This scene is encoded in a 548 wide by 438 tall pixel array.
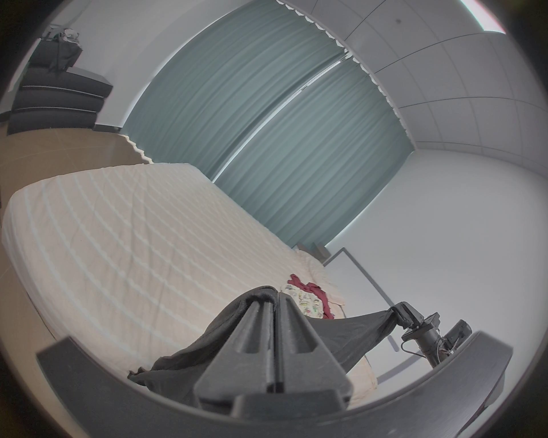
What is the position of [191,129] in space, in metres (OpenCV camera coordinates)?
(-0.962, -1.049, 1.429)

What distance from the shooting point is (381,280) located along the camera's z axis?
3.806 feet

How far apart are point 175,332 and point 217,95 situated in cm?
203.6

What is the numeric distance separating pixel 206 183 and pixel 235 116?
877 mm

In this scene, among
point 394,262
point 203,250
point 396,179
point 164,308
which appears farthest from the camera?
point 396,179

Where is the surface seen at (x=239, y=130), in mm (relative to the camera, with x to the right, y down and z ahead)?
(-391, -1003, 1494)

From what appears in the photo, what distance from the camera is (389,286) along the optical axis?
106.2 centimetres

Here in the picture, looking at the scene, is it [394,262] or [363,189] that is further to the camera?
[363,189]

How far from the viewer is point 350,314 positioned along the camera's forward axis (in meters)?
1.156

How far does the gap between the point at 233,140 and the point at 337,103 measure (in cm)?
137.0

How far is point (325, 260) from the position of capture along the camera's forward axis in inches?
75.47

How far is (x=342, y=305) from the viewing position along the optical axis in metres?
1.288

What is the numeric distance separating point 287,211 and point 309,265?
74.1 cm

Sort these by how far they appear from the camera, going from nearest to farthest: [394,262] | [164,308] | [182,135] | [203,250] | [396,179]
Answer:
[164,308], [203,250], [394,262], [182,135], [396,179]

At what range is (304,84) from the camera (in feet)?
4.409

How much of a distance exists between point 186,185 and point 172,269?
711mm

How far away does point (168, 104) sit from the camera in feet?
4.142

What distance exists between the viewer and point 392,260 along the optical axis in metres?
1.201

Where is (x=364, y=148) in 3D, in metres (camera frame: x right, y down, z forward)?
(1.223, -0.948, 1.696)

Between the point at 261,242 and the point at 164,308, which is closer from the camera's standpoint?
the point at 164,308

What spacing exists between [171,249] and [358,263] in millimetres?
1727

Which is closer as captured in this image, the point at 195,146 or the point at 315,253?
the point at 195,146

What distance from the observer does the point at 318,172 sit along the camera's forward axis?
5.783ft
